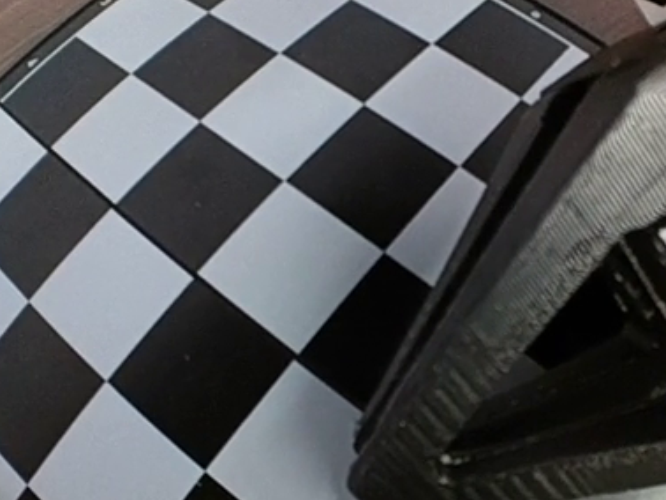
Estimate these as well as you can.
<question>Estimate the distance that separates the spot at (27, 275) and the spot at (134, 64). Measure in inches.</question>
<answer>2.7 in.</answer>
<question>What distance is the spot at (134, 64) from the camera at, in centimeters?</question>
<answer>16.9 cm.</answer>
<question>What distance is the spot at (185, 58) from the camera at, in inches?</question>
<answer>6.6 in.</answer>
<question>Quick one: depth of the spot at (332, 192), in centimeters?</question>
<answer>14.7 cm.</answer>
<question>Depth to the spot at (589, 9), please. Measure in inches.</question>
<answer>7.9 in.</answer>
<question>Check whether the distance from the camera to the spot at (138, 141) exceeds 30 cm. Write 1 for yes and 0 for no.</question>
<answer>0</answer>
